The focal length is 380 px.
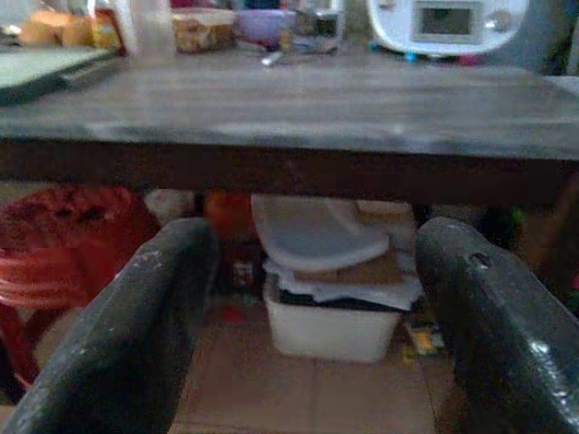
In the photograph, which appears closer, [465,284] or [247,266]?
[465,284]

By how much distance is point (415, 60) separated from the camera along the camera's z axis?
0.640 m

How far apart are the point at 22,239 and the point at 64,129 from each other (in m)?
0.334

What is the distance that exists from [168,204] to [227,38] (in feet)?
1.435

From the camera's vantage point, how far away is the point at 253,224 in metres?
0.986

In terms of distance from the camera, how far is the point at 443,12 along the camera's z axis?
25.93 inches

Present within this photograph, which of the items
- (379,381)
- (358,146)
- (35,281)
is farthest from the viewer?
(379,381)

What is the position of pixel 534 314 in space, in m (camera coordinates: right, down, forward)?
(0.040, 0.016, 0.061)

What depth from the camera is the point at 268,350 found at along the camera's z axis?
0.959 m

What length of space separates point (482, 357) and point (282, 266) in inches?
30.95

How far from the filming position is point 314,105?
0.431 meters

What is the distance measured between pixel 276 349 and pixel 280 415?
0.532 ft

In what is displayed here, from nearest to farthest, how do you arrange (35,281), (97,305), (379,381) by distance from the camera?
(97,305), (35,281), (379,381)

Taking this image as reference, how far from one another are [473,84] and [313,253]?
0.465m

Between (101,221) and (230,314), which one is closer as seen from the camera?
(101,221)

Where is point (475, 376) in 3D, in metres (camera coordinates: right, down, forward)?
(0.035, 0.030, 0.070)

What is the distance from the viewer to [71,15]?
0.658 metres

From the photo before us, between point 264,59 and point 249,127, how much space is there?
0.995 ft

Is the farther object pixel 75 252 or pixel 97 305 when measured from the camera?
pixel 75 252

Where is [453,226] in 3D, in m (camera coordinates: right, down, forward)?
(0.041, 0.002, 0.094)

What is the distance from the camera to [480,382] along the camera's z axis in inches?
2.68

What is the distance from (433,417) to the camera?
2.695 ft

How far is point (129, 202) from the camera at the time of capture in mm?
682
